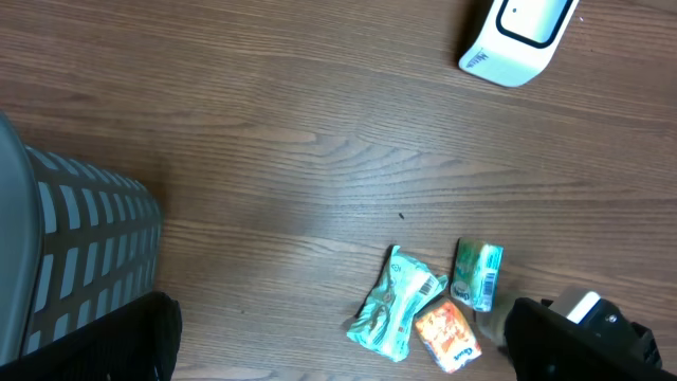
Tell me which way, left or right, the TCP should go for the pale green plastic packet located at (407, 287). right
What's the z-distance of the black barcode located at (490, 278) from the camera in millimeters? Number only. 386
What is the lateral distance, with direction, from the gripper tips to the black barcode located at (490, 278) in millimeters? right 169
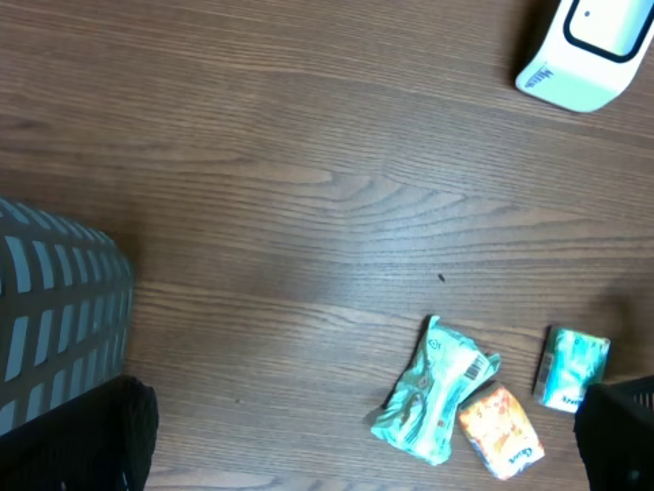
Tell me which way, left or right, the TCP should go for the teal wrapper located at (451, 367). right
What's the z-distance of the grey basket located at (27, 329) from the camera in millimeters? Number only. 192
What is the lateral distance, with direction, from the gripper tips to the small orange packet in millimeters? right 119
